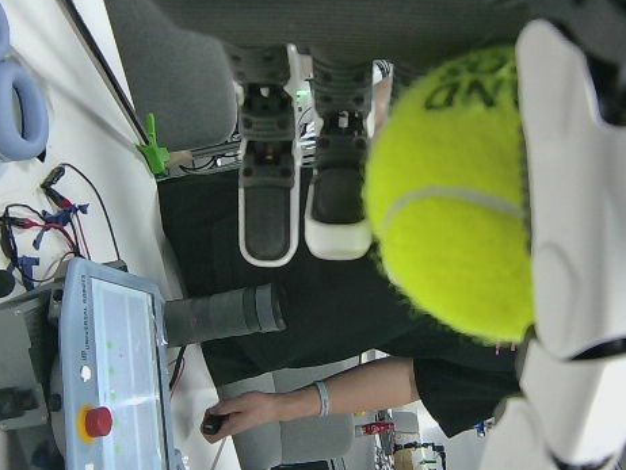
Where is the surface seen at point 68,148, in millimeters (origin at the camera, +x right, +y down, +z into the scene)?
(-341, -122, 891)

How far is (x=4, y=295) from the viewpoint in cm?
67.9

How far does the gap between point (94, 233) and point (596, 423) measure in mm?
904

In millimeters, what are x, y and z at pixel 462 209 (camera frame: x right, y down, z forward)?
(27, -5, 111)

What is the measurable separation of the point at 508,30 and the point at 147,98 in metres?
1.298

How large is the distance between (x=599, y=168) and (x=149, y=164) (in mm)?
1138

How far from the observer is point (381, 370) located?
1.240 metres

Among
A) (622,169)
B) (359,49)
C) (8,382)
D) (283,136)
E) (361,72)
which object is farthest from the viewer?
(8,382)

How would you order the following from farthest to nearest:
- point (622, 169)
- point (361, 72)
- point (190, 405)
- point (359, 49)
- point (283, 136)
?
point (190, 405), point (283, 136), point (361, 72), point (359, 49), point (622, 169)

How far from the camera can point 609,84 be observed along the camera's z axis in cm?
7.2

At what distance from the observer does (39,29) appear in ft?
2.863

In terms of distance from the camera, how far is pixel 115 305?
754mm

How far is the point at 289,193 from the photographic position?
0.209 metres

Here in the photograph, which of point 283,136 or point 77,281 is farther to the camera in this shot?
point 77,281

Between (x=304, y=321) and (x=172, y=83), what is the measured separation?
56.6 cm

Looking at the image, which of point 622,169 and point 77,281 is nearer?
point 622,169

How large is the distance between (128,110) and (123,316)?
0.453 m

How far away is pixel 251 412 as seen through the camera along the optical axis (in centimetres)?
113.2

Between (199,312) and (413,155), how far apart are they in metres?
0.910

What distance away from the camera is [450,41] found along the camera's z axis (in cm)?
9.6

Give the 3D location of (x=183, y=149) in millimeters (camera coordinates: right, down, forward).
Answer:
(-276, -183, 1352)

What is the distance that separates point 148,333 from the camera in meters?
0.823

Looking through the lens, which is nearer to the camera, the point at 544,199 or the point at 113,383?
the point at 544,199
